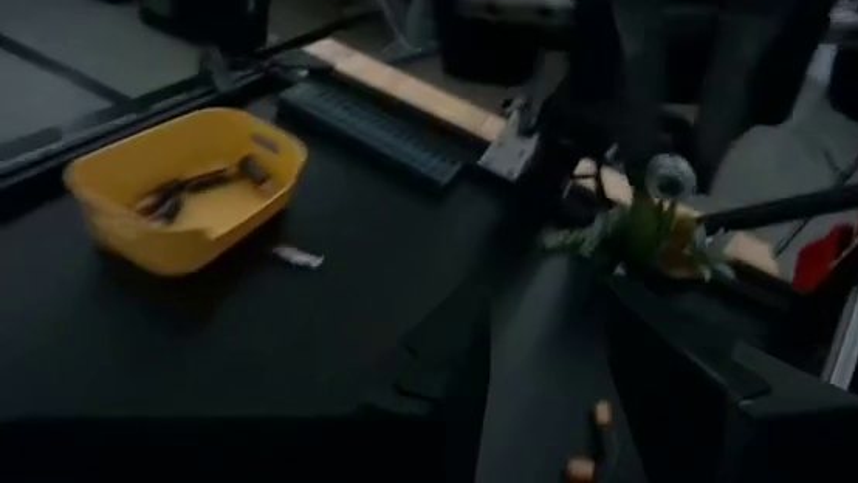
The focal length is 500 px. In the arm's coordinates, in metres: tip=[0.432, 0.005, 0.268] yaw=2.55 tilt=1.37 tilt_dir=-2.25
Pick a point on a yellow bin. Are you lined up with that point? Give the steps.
Yellow bin: at (194, 144)
Spot straight below the gripper: below the image
Gap right in the image ≈ -0.219 m
Gap up in the image ≈ 0.319 m
Image right, in the arm's axes = (cos(yaw), sin(yaw)) = (cos(2.55), sin(2.55)) = (-0.830, 0.558)
Image up, in the arm's axes = (-sin(yaw), cos(yaw)) = (-0.558, -0.830)
Move = gap right × image right + gap up × image up = -0.219 × (-0.830, 0.558) + 0.319 × (-0.558, -0.830) = (0.004, -0.387) m
Target = tip + move = (0.432, 0.005) + (0.004, -0.387) = (0.436, -0.382) m
Length of the move = √(0.004² + (-0.387)²) = 0.387 m
Lined up (within 0.02 m)? 0.387 ≥ 0.02, so no
